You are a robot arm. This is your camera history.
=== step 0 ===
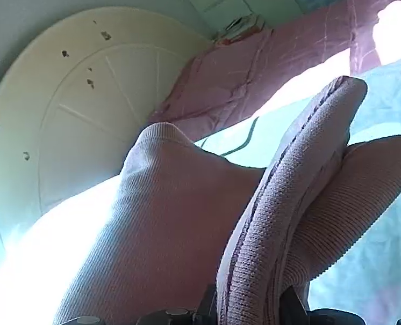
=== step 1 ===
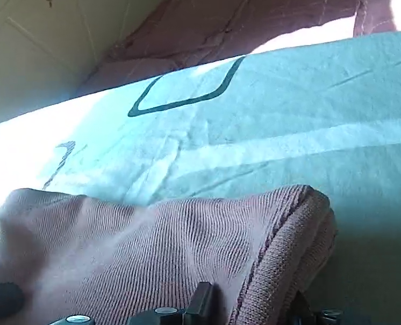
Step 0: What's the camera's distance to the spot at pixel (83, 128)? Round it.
5 ft

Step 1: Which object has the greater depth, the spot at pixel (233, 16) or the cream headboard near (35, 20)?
the spot at pixel (233, 16)

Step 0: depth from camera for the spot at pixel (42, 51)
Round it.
5 ft

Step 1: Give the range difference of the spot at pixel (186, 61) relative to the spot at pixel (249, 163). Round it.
3 ft

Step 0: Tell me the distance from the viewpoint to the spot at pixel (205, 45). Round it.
8 ft

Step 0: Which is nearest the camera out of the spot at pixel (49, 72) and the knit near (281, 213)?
the knit near (281, 213)

